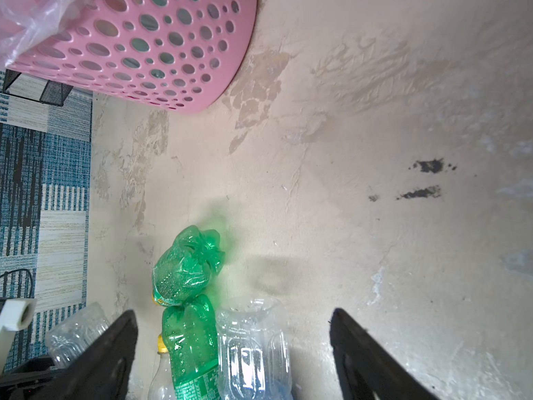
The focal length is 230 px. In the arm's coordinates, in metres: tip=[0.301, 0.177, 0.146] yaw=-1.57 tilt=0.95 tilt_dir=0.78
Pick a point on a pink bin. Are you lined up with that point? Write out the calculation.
Pink bin: pixel (155, 46)
Going straight down, the gripper lands at: (341, 276)
Gap right in the image ~ -0.107 m
Gap up in the image ~ 0.187 m
Image right, in the arm's axes = (cos(yaw), sin(yaw)) = (cos(-1.57), sin(-1.57)) = (0.001, -1.000)
Image up, in the arm's axes = (-sin(yaw), cos(yaw)) = (1.000, 0.001)
Move = gap right * image right + gap up * image up = -0.107 * (0.001, -1.000) + 0.187 * (1.000, 0.001) = (0.187, 0.107) m
Goal = tip + move = (0.301, 0.177) + (0.187, 0.107) = (0.488, 0.284) m
Distance to move = sqrt(0.187**2 + 0.107**2) = 0.215 m
Lined up (within 0.02 m)? 0.215 >= 0.02, so no
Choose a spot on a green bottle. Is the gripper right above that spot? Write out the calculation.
Green bottle: pixel (187, 263)
Going straight down, the gripper lands at: (341, 276)
Gap right in the image ~ -0.125 m
Gap up in the image ~ 0.004 m
Image right, in the arm's axes = (cos(yaw), sin(yaw)) = (cos(-1.57), sin(-1.57)) = (0.001, -1.000)
Image up, in the arm's axes = (-sin(yaw), cos(yaw)) = (1.000, 0.001)
Move = gap right * image right + gap up * image up = -0.125 * (0.001, -1.000) + 0.004 * (1.000, 0.001) = (0.004, 0.125) m
Goal = tip + move = (0.301, 0.177) + (0.004, 0.125) = (0.305, 0.302) m
Distance to move = sqrt(0.004**2 + 0.125**2) = 0.125 m
Lined up (within 0.02 m)? 0.125 >= 0.02, so no
